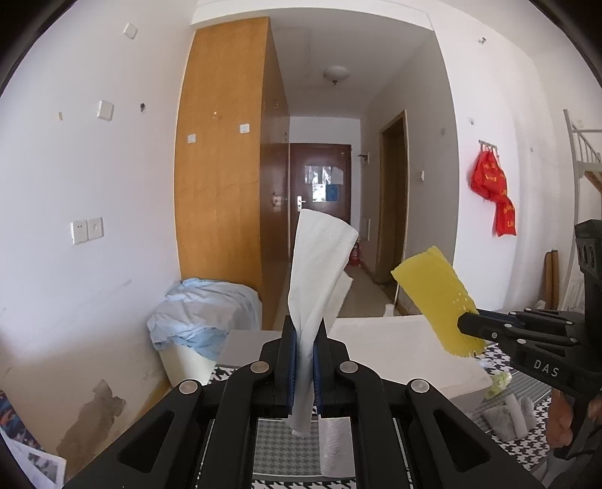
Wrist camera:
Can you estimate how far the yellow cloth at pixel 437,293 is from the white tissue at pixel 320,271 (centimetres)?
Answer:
Roughly 12.2 centimetres
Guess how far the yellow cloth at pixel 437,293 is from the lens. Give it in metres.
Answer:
Roughly 0.174 metres
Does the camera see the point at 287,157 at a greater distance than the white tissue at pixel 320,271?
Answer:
Yes
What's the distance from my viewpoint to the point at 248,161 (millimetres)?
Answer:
Roughly 1264 millimetres
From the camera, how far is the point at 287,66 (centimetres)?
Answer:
Roughly 178.8 centimetres
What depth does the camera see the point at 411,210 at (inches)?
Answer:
Roughly 76.0 inches
